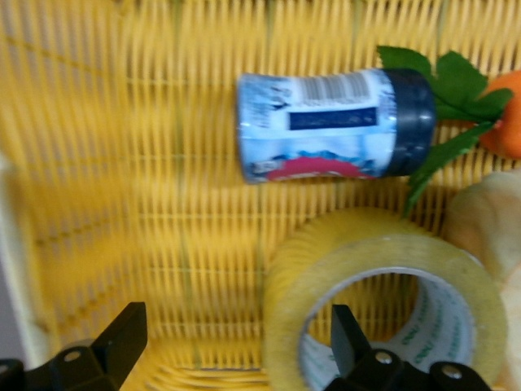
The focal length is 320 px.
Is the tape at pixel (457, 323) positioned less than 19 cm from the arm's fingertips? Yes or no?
yes

